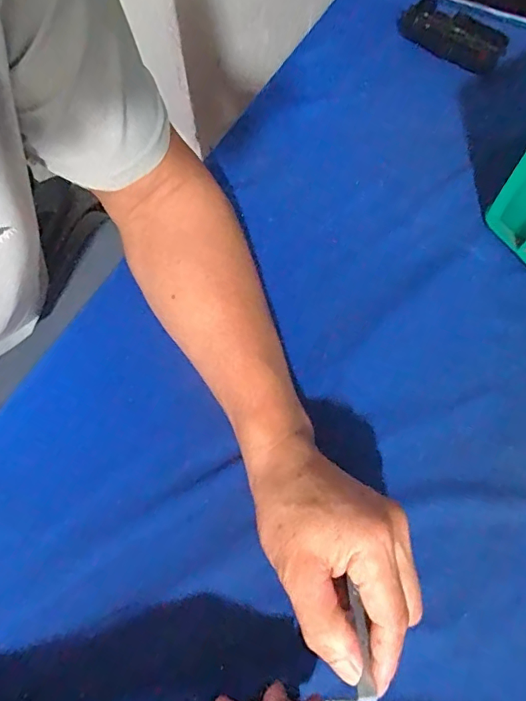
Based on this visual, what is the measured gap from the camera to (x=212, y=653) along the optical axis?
309 mm

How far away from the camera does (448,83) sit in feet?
1.615

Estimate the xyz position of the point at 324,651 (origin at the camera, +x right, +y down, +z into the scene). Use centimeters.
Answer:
(3.3, 15.5, 25.4)

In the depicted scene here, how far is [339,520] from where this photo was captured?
25.9 cm

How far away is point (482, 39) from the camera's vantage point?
1.587ft

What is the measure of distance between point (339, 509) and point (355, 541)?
18 mm

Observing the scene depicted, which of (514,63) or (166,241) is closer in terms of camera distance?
(166,241)

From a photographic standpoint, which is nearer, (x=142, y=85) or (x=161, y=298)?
(x=142, y=85)

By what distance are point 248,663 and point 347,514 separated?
127 millimetres

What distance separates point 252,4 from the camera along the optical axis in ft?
2.756

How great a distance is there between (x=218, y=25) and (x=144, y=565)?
79.2 cm

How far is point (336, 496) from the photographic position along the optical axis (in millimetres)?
269

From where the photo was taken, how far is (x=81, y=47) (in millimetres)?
225

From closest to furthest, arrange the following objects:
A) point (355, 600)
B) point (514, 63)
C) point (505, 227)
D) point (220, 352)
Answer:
point (355, 600) → point (220, 352) → point (505, 227) → point (514, 63)

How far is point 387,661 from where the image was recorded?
252 millimetres

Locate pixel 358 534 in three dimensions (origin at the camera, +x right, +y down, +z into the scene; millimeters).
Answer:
(51, 97, 254)

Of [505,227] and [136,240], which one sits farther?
[505,227]

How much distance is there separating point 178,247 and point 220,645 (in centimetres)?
26.1

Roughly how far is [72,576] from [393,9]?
0.619 m

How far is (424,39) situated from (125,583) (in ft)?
1.936

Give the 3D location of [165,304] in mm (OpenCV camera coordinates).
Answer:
(-70, -34, 349)

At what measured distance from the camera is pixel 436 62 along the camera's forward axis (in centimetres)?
49.4

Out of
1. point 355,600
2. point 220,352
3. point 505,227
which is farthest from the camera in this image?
point 505,227
